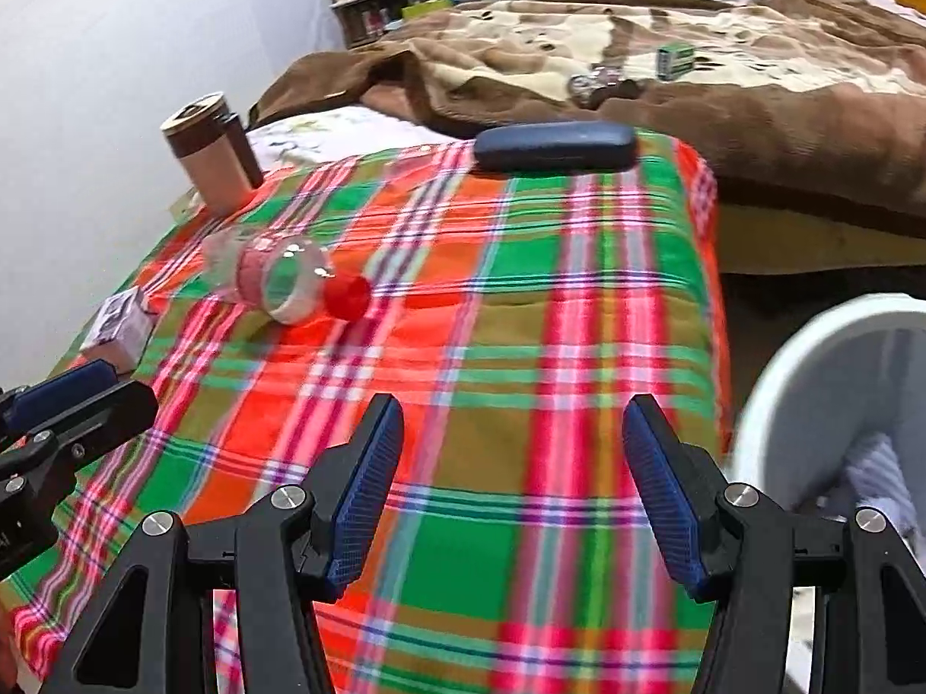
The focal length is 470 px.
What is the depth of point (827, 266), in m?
0.60
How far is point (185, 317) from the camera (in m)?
0.33
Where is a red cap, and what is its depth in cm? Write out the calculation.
Pixel: (348, 294)
Edge pixels: (323, 294), (370, 299)
Span in pixels = sqrt((370 - 323)^2 + (299 - 294)^2) = 47 px
Actual span: about 2.8 cm
Depth = focal length * actual span / span in pixels = 470 * 2.8 / 47 = 28.0 cm
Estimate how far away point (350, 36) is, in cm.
220.4
